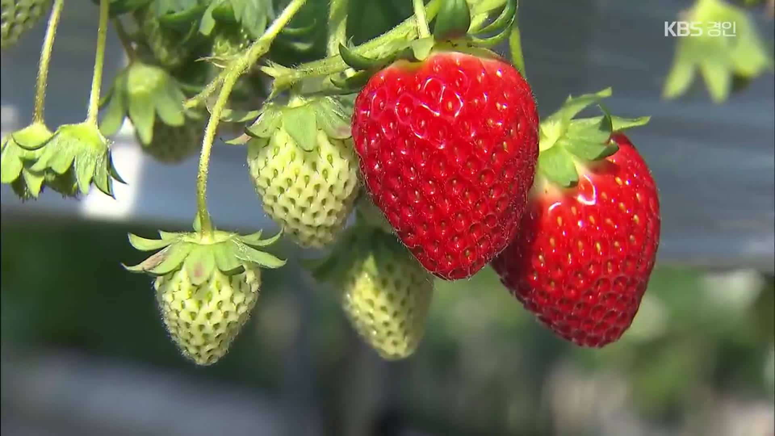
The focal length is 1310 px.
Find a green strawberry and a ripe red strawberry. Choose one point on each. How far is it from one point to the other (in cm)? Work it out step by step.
Green strawberry: pixel (205, 286), depth ≈ 25.1 cm
Ripe red strawberry: pixel (587, 247), depth ≈ 27.2 cm
Gap across the image ≈ 7.7 cm
Depth gap = 27.2 - 25.1 = 2.1 cm
Total distance = √(gap across the image² + depth gap²) = √(7.7² + 2.1²) = 8.0 cm
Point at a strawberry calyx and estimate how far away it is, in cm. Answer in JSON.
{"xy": [204, 253], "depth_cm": 25.0}
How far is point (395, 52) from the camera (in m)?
0.24
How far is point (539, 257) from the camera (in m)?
0.27
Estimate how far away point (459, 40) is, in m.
0.24
